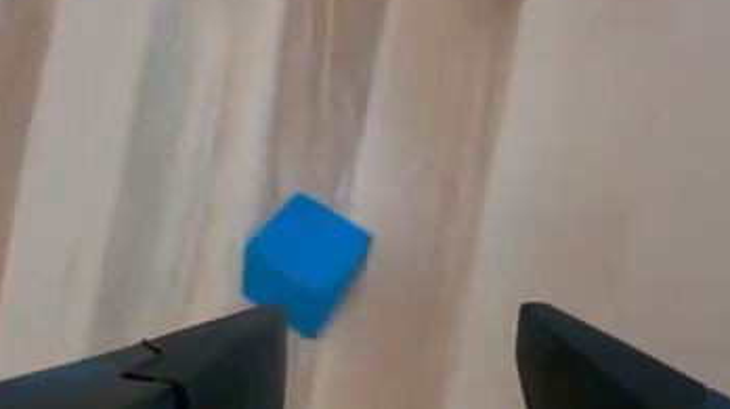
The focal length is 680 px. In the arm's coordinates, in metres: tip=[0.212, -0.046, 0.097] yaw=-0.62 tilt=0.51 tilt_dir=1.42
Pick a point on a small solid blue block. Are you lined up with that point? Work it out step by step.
Small solid blue block: at (307, 250)
Where the gripper would land: (460, 314)
Error right in the picture ≈ -0.047 m
Error up in the picture ≈ 0.021 m
Picture right, in the arm's axes = (cos(yaw), sin(yaw)) = (cos(-0.62), sin(-0.62)) = (0.814, -0.581)
Picture up, in the arm's axes = (-sin(yaw), cos(yaw)) = (0.581, 0.814)
Move = error right × picture right + error up × picture up = -0.047 × (0.814, -0.581) + 0.021 × (0.581, 0.814) = (-0.026, 0.044) m
New position = tip + move = (0.212, -0.046) + (-0.026, 0.044) = (0.186, -0.002) m
Distance to move = √((-0.026)² + 0.044²) = 0.051 m
Lined up (within 0.02 m)? 0.051 ≥ 0.02, so no
